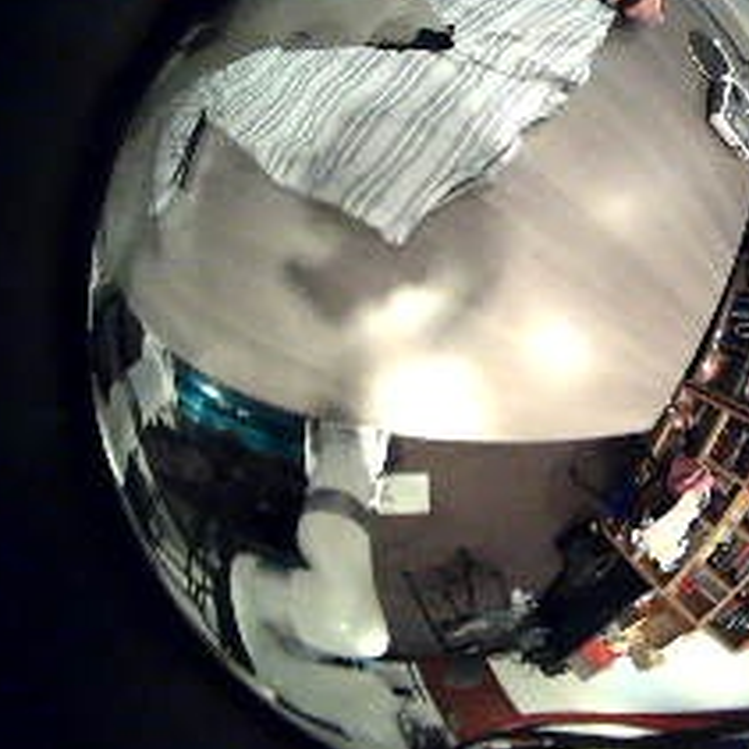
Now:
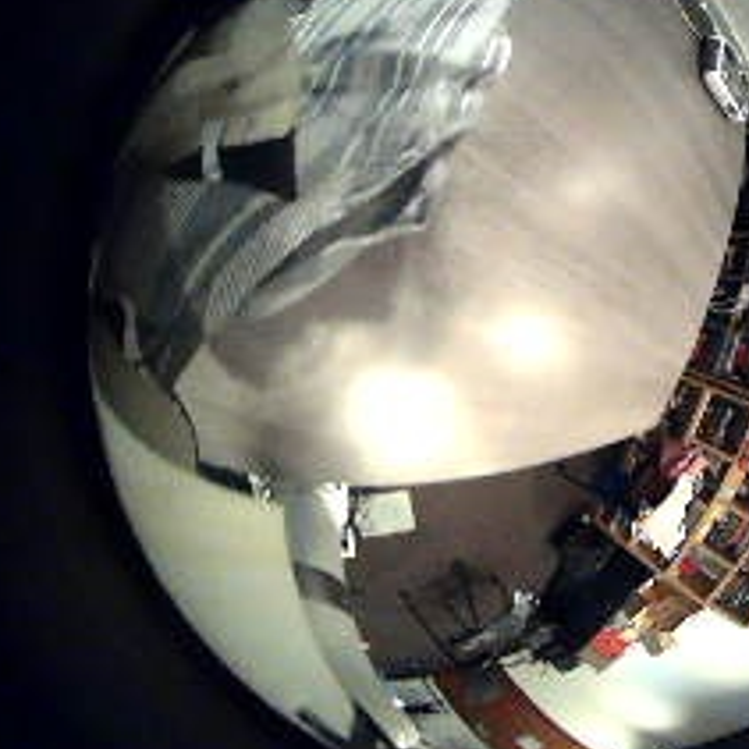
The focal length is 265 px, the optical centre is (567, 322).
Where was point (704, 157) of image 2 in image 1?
[706, 193]
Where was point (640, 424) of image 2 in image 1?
[634, 423]
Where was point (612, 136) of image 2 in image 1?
[614, 185]
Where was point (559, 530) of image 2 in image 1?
[566, 536]
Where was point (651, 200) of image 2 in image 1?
[648, 235]
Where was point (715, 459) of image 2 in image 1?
[726, 481]
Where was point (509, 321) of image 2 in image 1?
[525, 324]
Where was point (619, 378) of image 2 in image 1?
[614, 379]
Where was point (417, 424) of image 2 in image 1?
[452, 390]
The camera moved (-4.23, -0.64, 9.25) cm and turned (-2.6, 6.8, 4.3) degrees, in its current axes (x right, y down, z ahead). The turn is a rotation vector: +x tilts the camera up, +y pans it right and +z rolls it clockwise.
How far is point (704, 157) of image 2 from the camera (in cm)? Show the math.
Match in image 1: (706, 193)
Lens distortion: too large to triangulate
Depth ≈ 40.9 cm
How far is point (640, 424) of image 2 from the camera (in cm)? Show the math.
Match in image 1: (634, 423)
Lens distortion: small
Without the rotation = (634, 423) rotated by (2.6, -6.8, -4.3) degrees = (607, 403)
Shift in x = 607 − 640 = -33 px
Pixels from centre = 607 − 567 = 40 px
Depth = (focal length × move right − pixels from centre × move ahead) ÷ shift = (265 × (-4.23) − 40 × 9.25) ÷ (-33) = (-1120.95 − 370) ÷ (-33) = -1490.95 ÷ (-33) = 45.2 cm
